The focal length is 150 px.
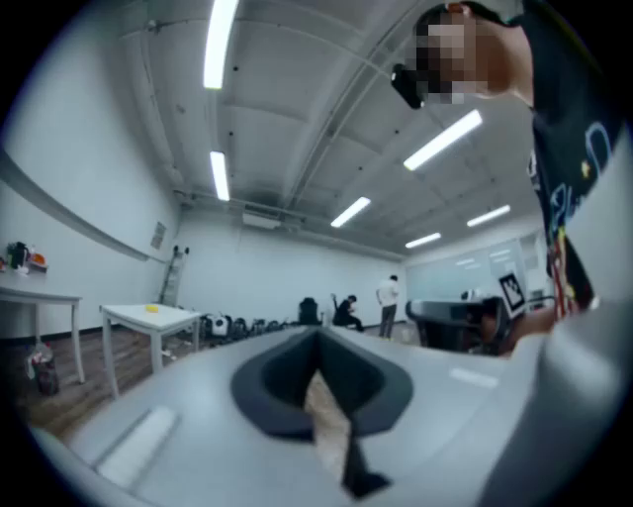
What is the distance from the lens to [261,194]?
3.561 metres

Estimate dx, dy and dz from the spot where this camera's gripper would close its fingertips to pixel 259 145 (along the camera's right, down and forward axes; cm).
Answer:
(-105.2, -198.8, 209.2)

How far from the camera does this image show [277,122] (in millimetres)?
1821

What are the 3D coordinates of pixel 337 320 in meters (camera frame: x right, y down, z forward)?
(0.524, 1.808, 3.829)

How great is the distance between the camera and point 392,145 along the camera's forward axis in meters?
2.257

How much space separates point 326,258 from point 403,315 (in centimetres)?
456.0

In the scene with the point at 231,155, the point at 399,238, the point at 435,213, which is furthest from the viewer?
the point at 399,238

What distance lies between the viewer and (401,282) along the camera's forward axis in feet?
20.880

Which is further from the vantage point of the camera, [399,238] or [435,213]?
[399,238]

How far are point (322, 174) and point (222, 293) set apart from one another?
3789mm

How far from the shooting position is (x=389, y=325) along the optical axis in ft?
10.922

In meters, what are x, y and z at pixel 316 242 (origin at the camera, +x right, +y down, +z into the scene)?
(-0.048, -0.389, 4.908)

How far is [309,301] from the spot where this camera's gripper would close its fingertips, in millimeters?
4279

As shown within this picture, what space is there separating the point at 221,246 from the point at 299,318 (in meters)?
2.890

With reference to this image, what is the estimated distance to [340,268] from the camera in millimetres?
5065

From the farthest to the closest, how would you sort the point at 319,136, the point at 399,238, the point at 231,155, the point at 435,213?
1. the point at 399,238
2. the point at 435,213
3. the point at 231,155
4. the point at 319,136

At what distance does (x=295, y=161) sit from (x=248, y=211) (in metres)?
1.627

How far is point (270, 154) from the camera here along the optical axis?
96.11 inches

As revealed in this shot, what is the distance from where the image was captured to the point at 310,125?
1882 mm

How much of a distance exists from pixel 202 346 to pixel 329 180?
4373mm

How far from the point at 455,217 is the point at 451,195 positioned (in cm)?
159.3

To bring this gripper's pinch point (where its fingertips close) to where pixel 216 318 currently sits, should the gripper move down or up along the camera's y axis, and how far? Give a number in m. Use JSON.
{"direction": "down", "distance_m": 1.386}

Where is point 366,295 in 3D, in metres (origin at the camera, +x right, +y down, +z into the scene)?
(1.787, 1.557, 5.295)

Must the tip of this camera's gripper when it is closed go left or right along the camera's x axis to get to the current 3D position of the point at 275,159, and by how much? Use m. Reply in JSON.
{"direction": "left", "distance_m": 0.845}

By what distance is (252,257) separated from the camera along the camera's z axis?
3912 mm

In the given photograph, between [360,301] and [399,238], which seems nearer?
[360,301]
